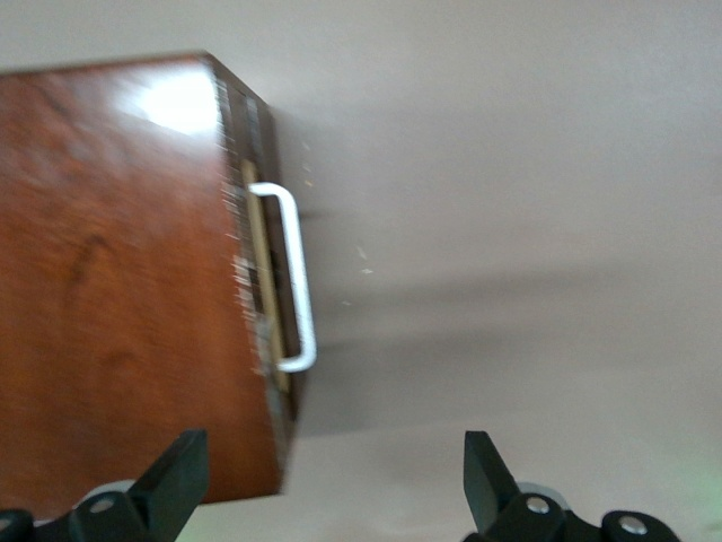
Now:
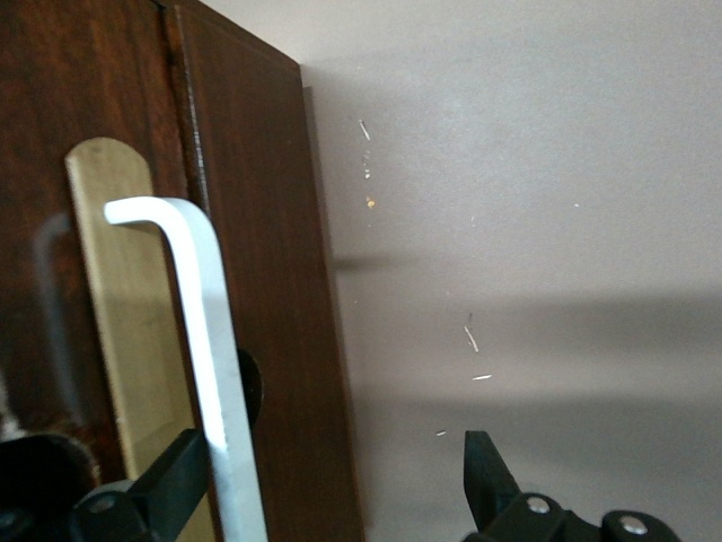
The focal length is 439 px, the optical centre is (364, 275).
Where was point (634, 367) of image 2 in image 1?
[432, 260]
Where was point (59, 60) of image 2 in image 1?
[242, 132]
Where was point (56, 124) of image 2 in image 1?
[244, 157]
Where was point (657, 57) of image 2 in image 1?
[438, 126]
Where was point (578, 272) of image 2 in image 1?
[409, 219]
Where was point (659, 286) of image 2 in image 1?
[441, 224]
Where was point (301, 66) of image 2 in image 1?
[269, 106]
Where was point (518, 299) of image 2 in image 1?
[383, 232]
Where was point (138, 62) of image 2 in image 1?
[247, 125]
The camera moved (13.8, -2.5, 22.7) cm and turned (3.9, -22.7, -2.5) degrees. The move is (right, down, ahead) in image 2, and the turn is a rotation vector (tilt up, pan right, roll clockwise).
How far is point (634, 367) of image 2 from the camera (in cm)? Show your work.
Match in image 1: (432, 260)
Lens distortion: small
Without the rotation = (432, 260) rotated by (-3.9, 22.7, 2.5) degrees = (633, 298)
Parallax in y = 298 - 367 = -69 px
Pixels from centre = 298 - 275 = 23 px
Depth = (focal length * move down - pixels from centre * move ahead) / parallax = (439 * (-2.5) - 23 * 22.7) / (-69) = (-1097.5 - 522.1) / (-69) = -1619.6 / (-69) = 23.5 cm
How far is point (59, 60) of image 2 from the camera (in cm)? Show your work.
Match in image 1: (242, 132)
Lens distortion: small
Without the rotation = (242, 132) rotated by (-3.9, 22.7, 2.5) degrees = (425, 167)
Parallax in x = 425 - 59 = 366 px
Pixels from centre = 425 - 364 = 61 px
Depth = (focal length * move right - pixels from centre * move ahead) / parallax = (439 * 13.8 - 61 * 22.7) / 366 = (6058.2 - 1384.7) / 366 = 4673.5 / 366 = 12.8 cm
